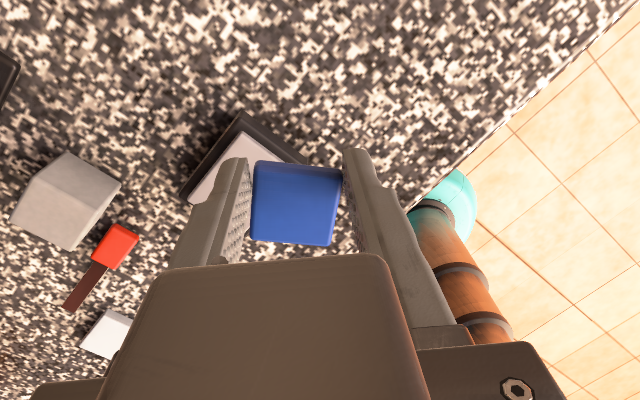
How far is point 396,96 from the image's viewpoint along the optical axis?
310mm

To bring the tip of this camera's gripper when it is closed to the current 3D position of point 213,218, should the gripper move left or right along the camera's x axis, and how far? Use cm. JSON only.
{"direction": "left", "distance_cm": 2.3}

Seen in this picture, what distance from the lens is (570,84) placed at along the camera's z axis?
1.29 m

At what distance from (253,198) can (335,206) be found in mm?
36

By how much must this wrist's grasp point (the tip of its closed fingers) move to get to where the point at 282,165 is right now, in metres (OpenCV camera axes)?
(-0.005, -0.002, -0.007)

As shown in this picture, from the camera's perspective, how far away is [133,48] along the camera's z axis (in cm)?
28.2

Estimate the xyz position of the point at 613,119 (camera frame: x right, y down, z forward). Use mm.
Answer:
(1043, -286, 1365)

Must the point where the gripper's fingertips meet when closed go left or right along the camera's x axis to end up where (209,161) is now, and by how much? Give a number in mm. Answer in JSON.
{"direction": "left", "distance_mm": 78}

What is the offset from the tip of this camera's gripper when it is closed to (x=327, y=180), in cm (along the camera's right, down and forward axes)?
(1.3, 0.5, -0.7)

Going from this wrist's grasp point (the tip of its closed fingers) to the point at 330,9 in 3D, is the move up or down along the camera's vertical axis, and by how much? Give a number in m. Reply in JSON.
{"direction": "up", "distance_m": 0.124}

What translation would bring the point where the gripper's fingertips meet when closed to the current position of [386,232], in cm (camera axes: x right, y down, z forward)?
(2.9, 2.2, -6.0)

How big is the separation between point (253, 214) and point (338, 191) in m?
0.04

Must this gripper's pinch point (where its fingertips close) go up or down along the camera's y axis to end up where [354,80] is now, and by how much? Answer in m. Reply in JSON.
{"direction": "up", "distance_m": 0.081}

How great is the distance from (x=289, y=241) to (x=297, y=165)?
3.6 centimetres

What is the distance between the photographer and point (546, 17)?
0.940 ft

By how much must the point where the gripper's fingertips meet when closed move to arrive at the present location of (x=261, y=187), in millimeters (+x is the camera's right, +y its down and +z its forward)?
(-14, 8, -7)

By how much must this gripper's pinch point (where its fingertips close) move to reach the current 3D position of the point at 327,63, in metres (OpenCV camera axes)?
(0.016, -0.092, 0.126)

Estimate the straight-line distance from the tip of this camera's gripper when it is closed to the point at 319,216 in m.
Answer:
0.02

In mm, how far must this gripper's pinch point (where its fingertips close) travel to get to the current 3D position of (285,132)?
159

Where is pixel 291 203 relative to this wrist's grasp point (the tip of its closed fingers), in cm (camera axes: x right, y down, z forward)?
(-0.2, 1.4, -0.2)
